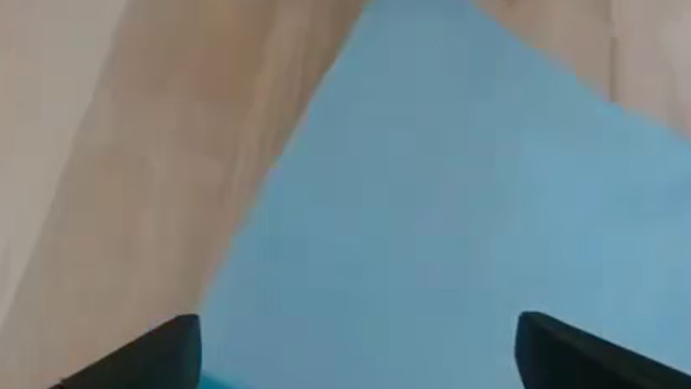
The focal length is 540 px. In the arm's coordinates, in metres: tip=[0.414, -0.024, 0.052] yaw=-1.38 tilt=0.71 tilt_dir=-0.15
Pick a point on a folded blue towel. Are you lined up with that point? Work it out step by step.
Folded blue towel: pixel (528, 259)
Where the gripper would land if it went straight down: (295, 368)
Gap right in the picture ~ 0.084 m
Gap up in the picture ~ 0.040 m
Picture right, in the arm's axes = (cos(yaw), sin(yaw)) = (cos(-1.38), sin(-1.38)) = (0.190, -0.982)
Picture up, in the arm's axes = (-sin(yaw), cos(yaw)) = (0.982, 0.190)
Move = gap right * picture right + gap up * picture up = 0.084 * (0.190, -0.982) + 0.040 * (0.982, 0.190) = (0.055, -0.075) m
Target = tip + move = (0.414, -0.024) + (0.055, -0.075) = (0.469, -0.099) m
Length of the move = sqrt(0.055**2 + (-0.075)**2) = 0.093 m
Lined up (within 0.02 m)? 0.093 >= 0.02, so no
